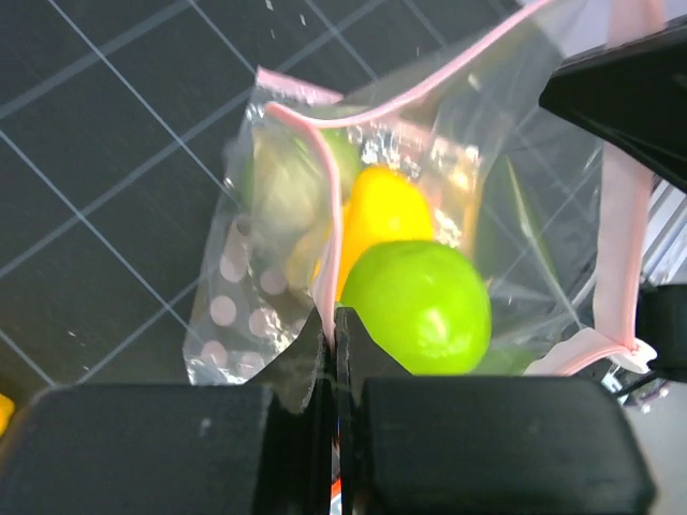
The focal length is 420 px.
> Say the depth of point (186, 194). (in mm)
approximately 388 mm
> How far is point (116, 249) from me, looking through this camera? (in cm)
approximately 36.5 cm
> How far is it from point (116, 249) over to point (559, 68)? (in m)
approximately 0.358 m
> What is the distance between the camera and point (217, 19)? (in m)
approximately 0.421 m
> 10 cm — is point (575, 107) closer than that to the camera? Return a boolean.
false
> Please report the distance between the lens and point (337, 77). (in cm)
approximately 44.9 cm
